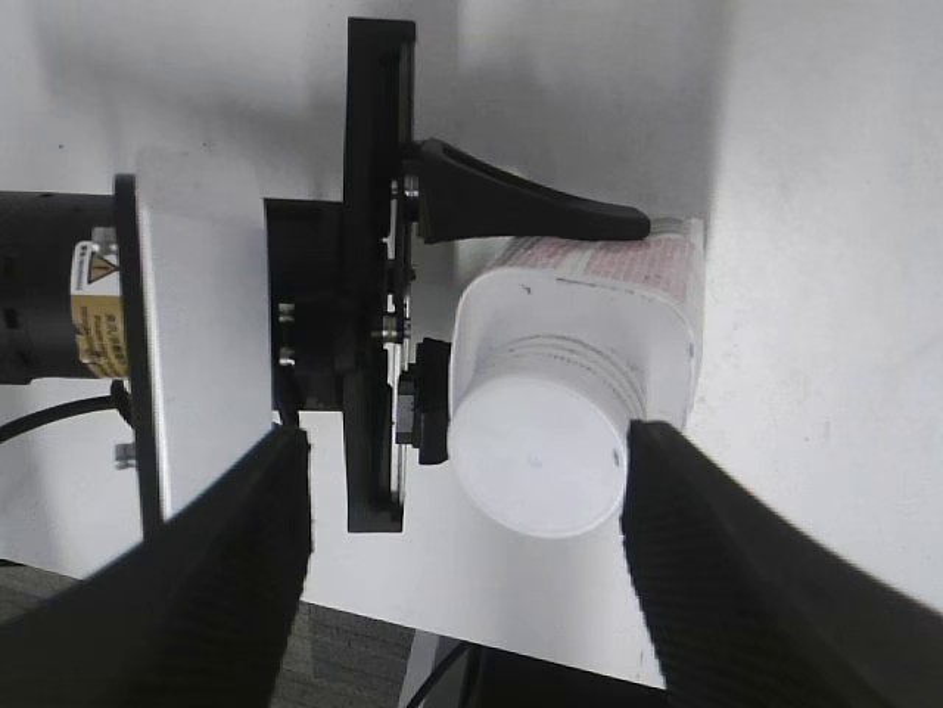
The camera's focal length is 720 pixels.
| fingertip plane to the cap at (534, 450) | 2.3 cm |
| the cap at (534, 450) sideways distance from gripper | right: 1.4 cm |
